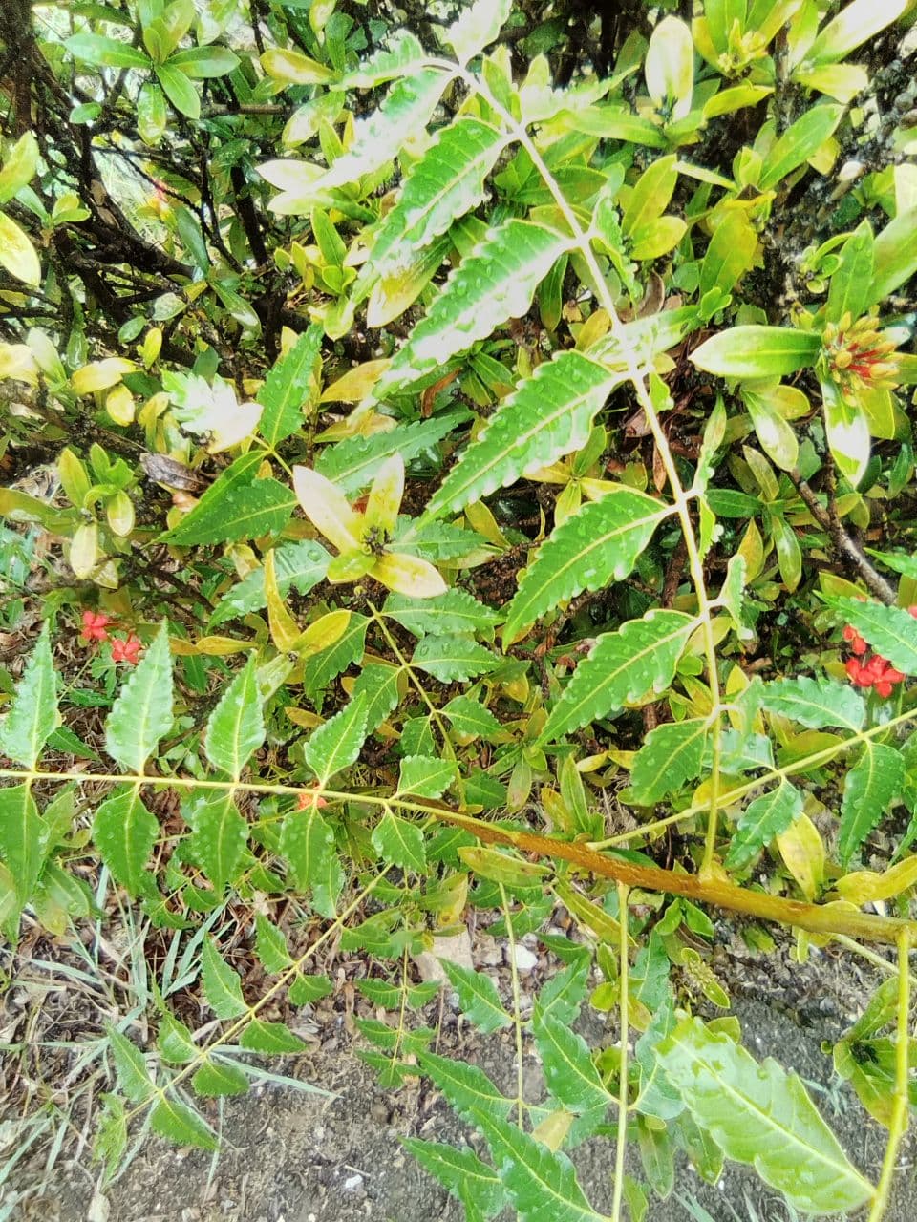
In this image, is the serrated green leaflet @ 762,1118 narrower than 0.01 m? no
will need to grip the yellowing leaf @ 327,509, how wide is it 0.015 m
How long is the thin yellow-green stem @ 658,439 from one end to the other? 0.245 m
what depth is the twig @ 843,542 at 0.410 m
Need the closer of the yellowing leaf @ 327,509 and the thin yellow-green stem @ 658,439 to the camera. the thin yellow-green stem
